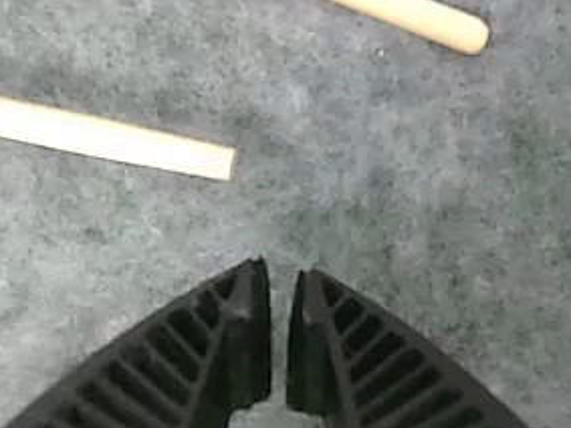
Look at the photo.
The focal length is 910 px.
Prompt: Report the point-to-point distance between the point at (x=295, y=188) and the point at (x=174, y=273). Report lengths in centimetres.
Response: 2.2 centimeters

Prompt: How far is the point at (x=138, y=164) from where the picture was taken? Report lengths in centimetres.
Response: 14.0 centimeters

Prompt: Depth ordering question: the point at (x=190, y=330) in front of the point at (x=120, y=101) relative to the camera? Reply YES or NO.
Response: YES

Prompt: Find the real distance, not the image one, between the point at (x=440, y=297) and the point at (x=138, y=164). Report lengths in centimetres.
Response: 5.0 centimeters

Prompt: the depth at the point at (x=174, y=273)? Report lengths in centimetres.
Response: 13.9 centimeters

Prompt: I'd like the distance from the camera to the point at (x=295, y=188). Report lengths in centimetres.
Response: 13.7 centimeters

